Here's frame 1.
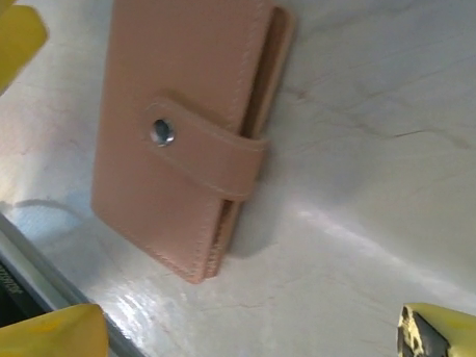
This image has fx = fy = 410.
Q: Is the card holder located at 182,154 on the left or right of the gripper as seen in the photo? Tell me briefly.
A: Confirmed: left.
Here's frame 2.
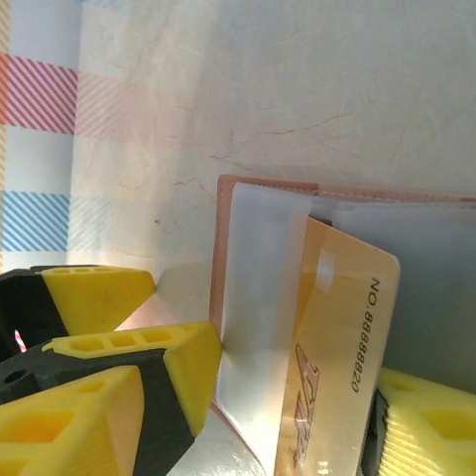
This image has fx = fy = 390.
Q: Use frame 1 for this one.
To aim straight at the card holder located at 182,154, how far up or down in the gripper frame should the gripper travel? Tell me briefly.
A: Looks like 1.5 centimeters up.
